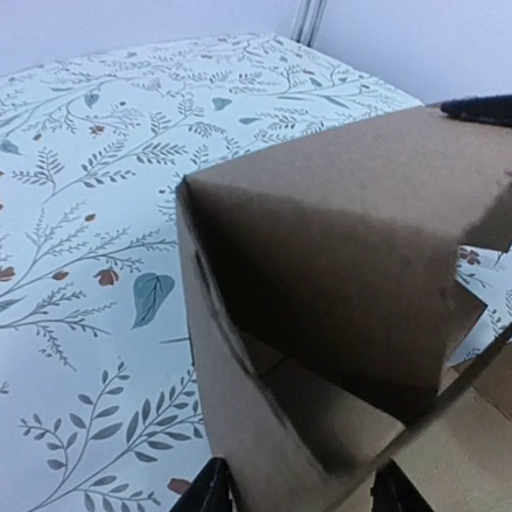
Should the hand be moved left or right to match up with the cardboard at x=499, y=463? Return JSON. -> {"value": "right"}
How far must I push the gripper forward so the fingertips line up with the cardboard at x=499, y=463? Answer in mm. No need to be exact. Return JSON. -> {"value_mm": 41}
